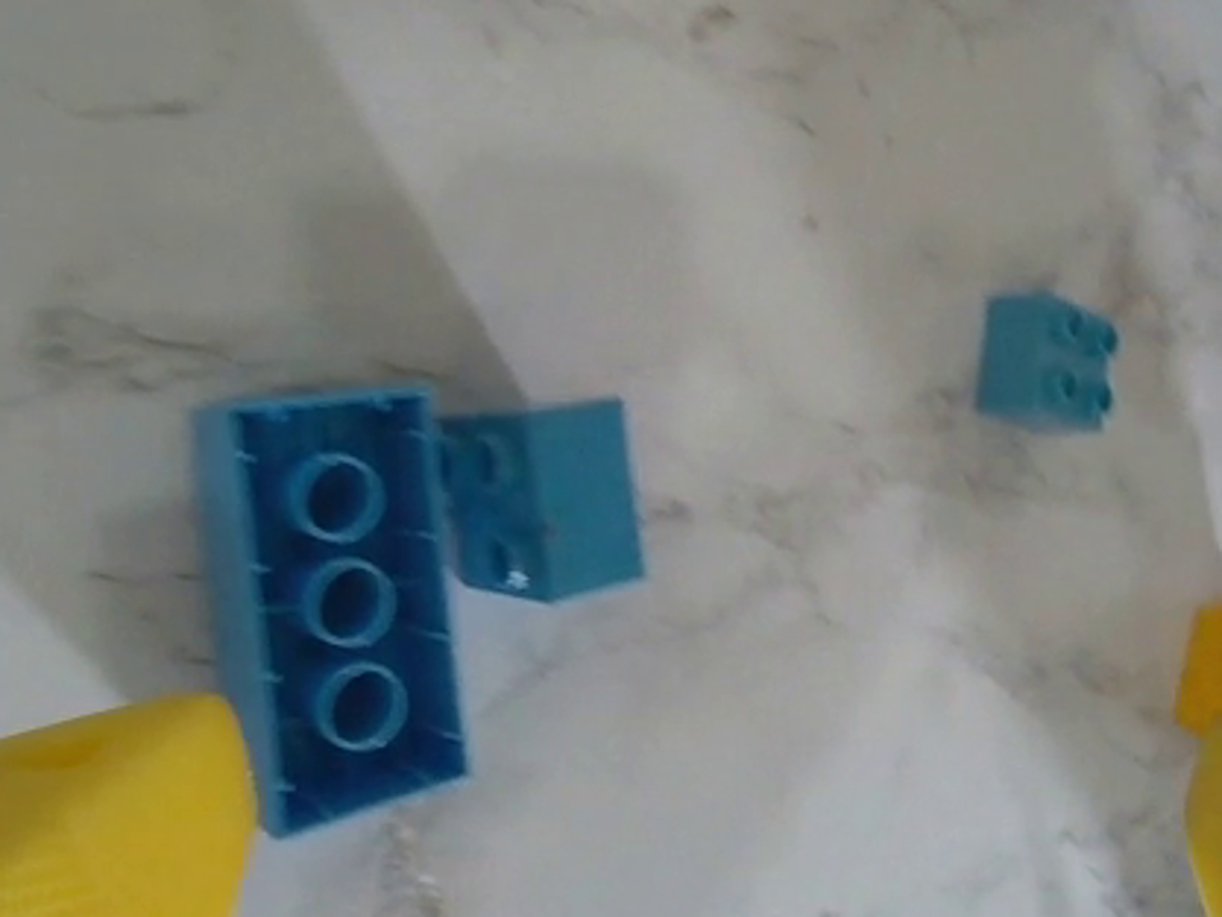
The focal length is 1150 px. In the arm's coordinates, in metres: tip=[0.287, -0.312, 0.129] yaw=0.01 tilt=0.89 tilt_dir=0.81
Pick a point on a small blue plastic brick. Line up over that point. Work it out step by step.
Small blue plastic brick: pixel (317, 484)
Going straight down, the gripper lands at: (290, 639)
Offset right in the picture ≈ 0.003 m
Offset up in the picture ≈ 0.022 m
Picture right, in the arm's axes = (cos(yaw), sin(yaw)) = (cos(0.01), sin(0.01)) = (1.000, 0.010)
Picture up, in the arm's axes = (-sin(yaw), cos(yaw)) = (-0.010, 1.000)
Move = offset right × picture right + offset up × picture up = 0.003 × (1.000, 0.010) + 0.022 × (-0.010, 1.000) = (0.003, 0.022) m
Target = tip + move = (0.287, -0.312) + (0.003, 0.022) = (0.290, -0.290) m
Length of the move = √(0.003² + 0.022²) = 0.022 m
Lined up before moving (within 0.02 m)? 0.022 ≥ 0.02, so no
